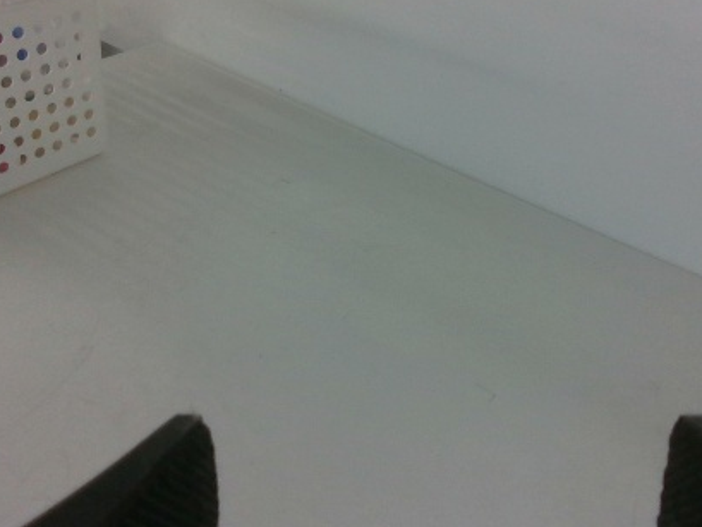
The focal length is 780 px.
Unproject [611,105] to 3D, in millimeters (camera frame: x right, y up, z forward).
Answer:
(197, 120, 577)

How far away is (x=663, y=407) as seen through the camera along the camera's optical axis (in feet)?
1.578

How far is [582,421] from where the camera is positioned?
470mm

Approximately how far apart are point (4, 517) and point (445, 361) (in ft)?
0.866

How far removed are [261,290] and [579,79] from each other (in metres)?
0.288

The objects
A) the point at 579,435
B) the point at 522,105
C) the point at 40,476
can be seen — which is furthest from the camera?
the point at 522,105

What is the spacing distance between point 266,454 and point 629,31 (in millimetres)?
378

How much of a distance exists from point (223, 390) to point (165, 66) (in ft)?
1.519

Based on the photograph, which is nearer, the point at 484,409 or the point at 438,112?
the point at 484,409

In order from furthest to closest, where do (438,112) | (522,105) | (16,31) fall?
(438,112) → (522,105) → (16,31)

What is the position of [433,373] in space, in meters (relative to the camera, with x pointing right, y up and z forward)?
(0.053, -0.071, 0.498)

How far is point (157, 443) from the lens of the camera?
106mm

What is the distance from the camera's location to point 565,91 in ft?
1.959

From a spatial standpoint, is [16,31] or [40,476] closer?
[40,476]

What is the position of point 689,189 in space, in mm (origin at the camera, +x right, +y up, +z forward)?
(254, 55, 569)

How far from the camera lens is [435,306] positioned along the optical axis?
55.1cm

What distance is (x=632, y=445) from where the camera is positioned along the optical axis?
45.6 cm

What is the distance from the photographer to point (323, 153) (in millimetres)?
708

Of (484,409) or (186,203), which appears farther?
(186,203)

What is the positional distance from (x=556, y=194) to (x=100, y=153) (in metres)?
0.392

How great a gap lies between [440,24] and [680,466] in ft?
1.910

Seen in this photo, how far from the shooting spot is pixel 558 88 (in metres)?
0.599

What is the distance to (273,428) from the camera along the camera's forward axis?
17.98 inches
